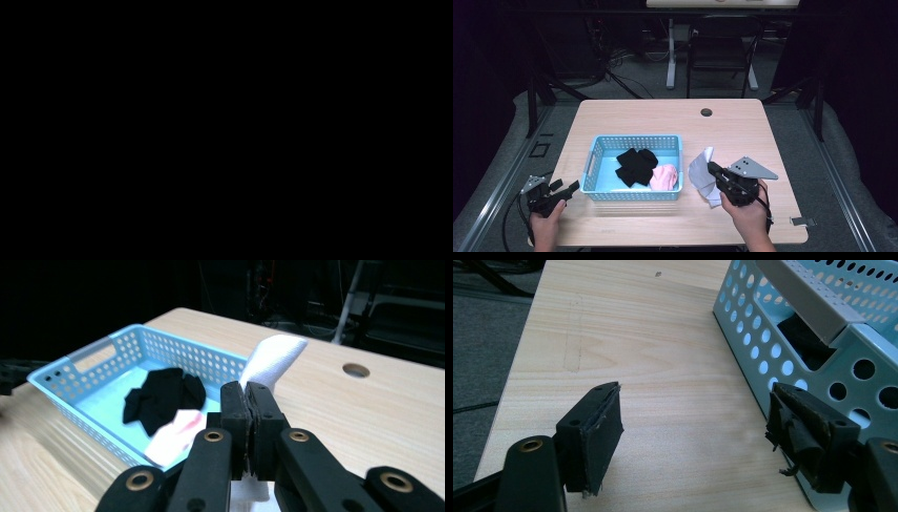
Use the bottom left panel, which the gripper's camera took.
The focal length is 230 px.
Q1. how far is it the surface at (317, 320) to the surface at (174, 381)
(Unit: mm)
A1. 1935 mm

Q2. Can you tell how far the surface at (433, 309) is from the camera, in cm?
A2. 110.3 cm

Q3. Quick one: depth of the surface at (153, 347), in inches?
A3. 18.1 in

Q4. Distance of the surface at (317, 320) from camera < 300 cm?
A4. yes

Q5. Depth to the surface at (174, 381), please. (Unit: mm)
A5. 411 mm

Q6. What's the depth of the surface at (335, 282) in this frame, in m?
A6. 1.797 m

